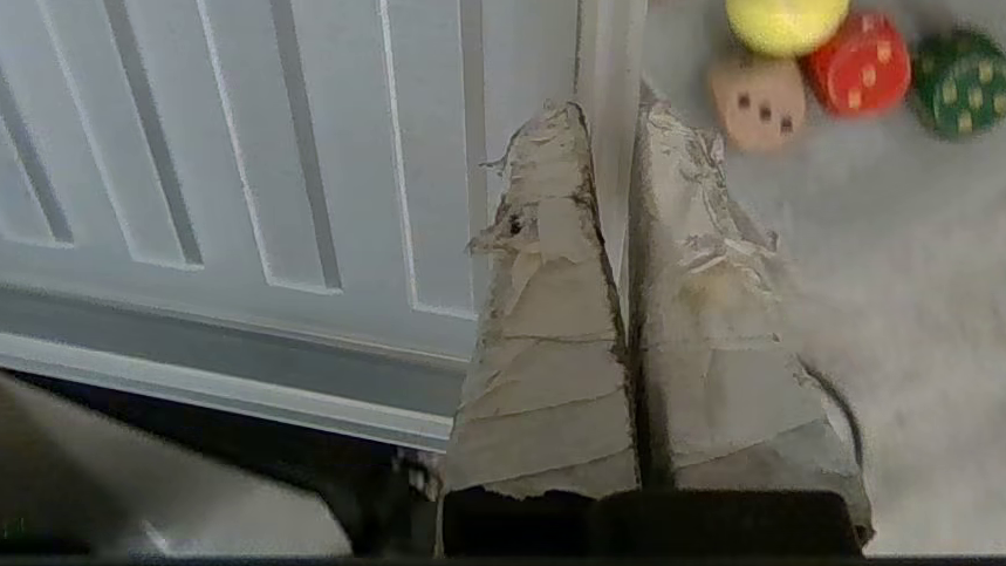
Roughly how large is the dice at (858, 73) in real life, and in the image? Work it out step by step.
Actual span ≈ 5.5 cm
Edge pixels: (824, 107), (900, 34)
Span in pixels = √((900 − 824)² + (107 − 34)²) = 105 px
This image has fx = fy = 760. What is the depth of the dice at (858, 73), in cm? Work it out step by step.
Distance = focal length × actual span / span in pixels = 760 × 5.5 / 105 = 39.8 cm
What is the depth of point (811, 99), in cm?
46.6
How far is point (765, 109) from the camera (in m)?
0.42
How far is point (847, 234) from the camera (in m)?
0.51
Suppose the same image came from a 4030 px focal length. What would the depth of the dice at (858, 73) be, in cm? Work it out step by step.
Distance = focal length × actual span / span in pixels = 4030 × 5.5 / 105 = 211.1 cm
